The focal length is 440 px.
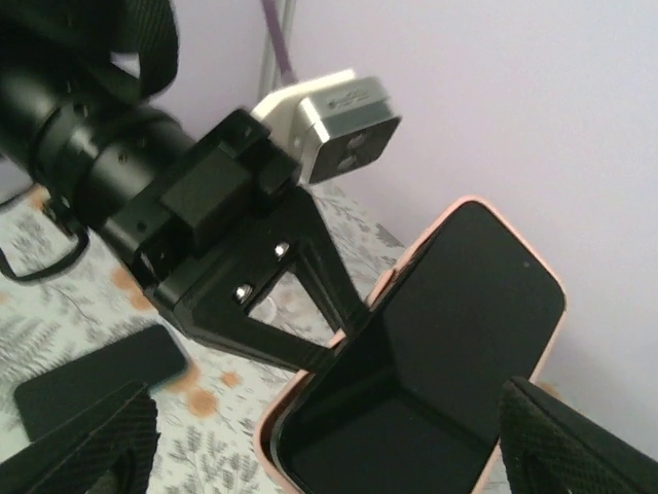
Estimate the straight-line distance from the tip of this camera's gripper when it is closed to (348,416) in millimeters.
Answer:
66

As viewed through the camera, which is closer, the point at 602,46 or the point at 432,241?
the point at 432,241

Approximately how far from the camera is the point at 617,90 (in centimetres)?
42.5

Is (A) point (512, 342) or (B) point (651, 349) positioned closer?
(A) point (512, 342)

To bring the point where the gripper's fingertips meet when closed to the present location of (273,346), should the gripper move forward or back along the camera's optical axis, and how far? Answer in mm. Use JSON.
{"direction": "forward", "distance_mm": 60}

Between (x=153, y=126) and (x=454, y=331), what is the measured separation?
144 millimetres

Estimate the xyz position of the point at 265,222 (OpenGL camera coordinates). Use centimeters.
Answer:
(-2.3, 0.9, -16.1)

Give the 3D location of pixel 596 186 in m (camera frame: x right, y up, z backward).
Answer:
(0.279, 0.063, -0.462)

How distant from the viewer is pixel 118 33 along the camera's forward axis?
157mm

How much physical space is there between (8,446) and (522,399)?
0.443 m

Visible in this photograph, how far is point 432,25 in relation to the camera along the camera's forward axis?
54.9 cm

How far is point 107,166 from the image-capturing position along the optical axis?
15.9cm

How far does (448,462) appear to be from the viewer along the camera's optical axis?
0.160m

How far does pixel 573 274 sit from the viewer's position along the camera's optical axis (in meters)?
0.509

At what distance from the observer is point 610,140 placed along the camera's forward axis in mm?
440

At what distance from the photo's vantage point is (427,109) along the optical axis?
0.590 m

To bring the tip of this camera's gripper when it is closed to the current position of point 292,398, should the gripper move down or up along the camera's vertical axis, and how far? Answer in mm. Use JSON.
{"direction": "down", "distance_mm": 21}

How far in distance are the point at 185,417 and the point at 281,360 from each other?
0.315m

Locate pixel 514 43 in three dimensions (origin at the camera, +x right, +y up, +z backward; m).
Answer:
(0.202, 0.221, -0.482)

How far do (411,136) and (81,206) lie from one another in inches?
20.55

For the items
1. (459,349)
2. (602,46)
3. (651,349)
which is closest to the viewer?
(459,349)

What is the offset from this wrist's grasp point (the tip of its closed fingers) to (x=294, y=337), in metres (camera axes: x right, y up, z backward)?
(-0.013, 0.002, -0.064)

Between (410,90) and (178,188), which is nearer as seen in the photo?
(178,188)

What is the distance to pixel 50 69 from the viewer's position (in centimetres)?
16.4

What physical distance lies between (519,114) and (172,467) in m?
0.508

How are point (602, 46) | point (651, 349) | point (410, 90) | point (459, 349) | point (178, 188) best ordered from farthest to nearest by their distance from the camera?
point (410, 90), point (651, 349), point (602, 46), point (459, 349), point (178, 188)

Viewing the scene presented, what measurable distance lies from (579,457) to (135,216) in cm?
12.2
